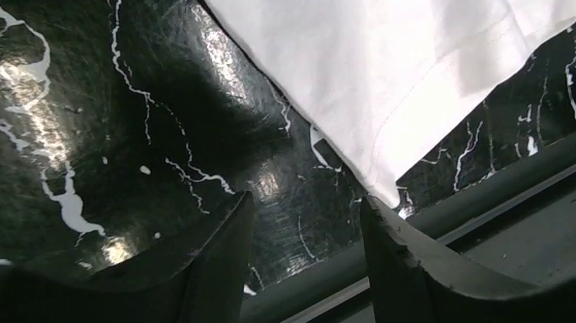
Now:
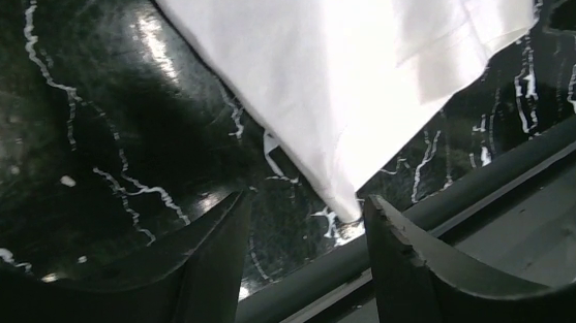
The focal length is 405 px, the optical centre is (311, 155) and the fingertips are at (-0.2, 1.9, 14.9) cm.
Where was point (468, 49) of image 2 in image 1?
[509, 42]
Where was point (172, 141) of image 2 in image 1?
[229, 136]
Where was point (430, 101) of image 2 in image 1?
[471, 94]
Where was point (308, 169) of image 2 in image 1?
[350, 160]
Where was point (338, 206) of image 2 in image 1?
[379, 194]
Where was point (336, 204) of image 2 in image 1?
[377, 192]
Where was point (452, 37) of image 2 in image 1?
[492, 32]
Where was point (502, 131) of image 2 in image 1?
[550, 121]
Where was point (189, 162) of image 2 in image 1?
[244, 153]
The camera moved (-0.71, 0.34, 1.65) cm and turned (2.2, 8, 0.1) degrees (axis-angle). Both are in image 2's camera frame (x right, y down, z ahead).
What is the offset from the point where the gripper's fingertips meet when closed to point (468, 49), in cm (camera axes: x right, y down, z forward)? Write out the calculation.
In image 1: (509, 42)
Lens distortion: small
Without the rotation = (509, 42) rotated by (-2.2, -8, -0.1) degrees = (441, 64)
Parallax in x = 441 - 468 = -27 px
Pixels from centre = 441 - 311 = 130 px
Depth = (focal length * move right - pixels from centre * move ahead) / parallax = (405 * (-0.71) - 130 * 1.65) / (-27) = (-287.55 - 214.5) / (-27) = -502.05 / (-27) = 18.6 cm
Right of the camera: about 7.3 cm
Down from the camera: about -5.0 cm
Offset = (right, down, depth) - fingertips = (7.3, -5.0, 18.6) - (-0.2, 1.9, 14.9) = (7.5, -6.9, 3.7) cm
Between the fingers? no
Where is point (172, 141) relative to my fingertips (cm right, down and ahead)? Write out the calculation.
In image 1: (229, 136)
Lens distortion: small
Without the rotation = (229, 136) rotated by (-2.2, -8, -0.1) degrees = (168, 151)
Parallax in y = 151 - 141 = 10 px
Pixels from centre = 151 - 155 = -4 px
Depth = (focal length * move down - pixels from centre * move ahead) / parallax = (405 * 0.34 - (-4) * 1.65) / 10 = (137.7 - (-6.6)) / 10 = 144.3 / 10 = 14.4 cm
Right of the camera = (x - centre x) * depth / focal length = (172 - 311) * 14.4 / 405 = -4.9 cm
Down from the camera = (y - centre y) * depth / focal length = (141 - 155) * 14.4 / 405 = -0.5 cm
Offset = (right, down, depth) - fingertips = (-4.9, -0.5, 14.4) - (-0.2, 1.9, 14.9) = (-4.7, -2.4, -0.5) cm
Between the fingers? no
